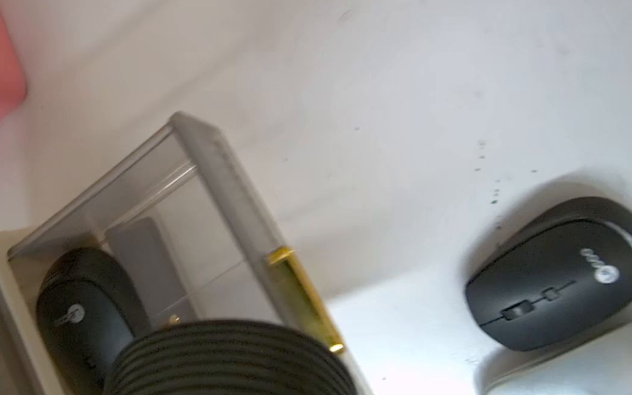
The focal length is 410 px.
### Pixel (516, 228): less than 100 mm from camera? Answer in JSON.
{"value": false}

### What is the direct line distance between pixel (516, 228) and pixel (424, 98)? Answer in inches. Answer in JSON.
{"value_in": 3.7}

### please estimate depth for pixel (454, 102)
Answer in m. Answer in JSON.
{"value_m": 0.285}

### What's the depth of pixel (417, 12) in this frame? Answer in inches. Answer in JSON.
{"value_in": 11.3}

